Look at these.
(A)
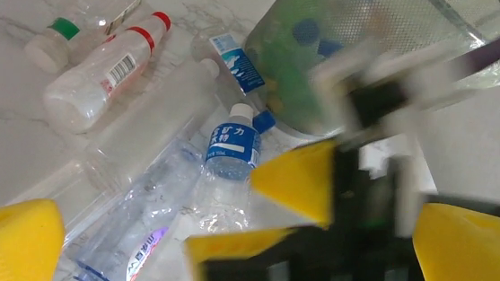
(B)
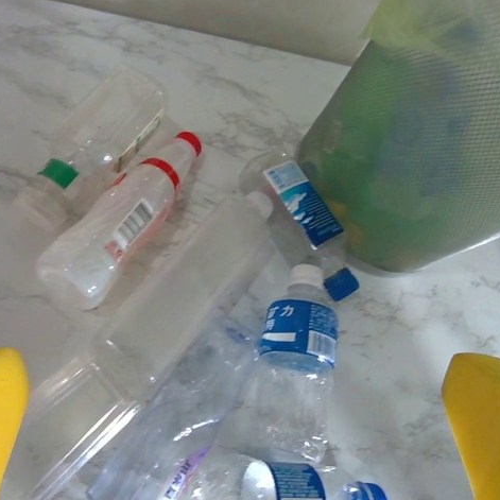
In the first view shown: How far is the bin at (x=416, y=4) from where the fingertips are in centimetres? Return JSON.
{"value_cm": 30.5}
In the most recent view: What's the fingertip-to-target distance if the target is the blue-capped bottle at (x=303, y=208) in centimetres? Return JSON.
{"value_cm": 31.5}
